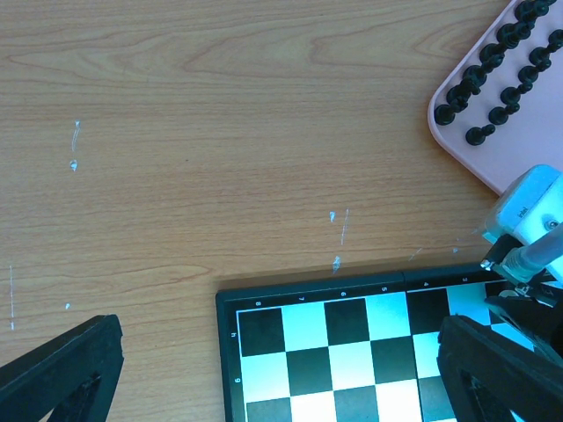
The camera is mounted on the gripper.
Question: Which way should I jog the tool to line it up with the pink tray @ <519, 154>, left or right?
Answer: Right for the pink tray @ <519, 154>.

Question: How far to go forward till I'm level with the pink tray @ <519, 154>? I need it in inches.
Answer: 8.5 inches forward.

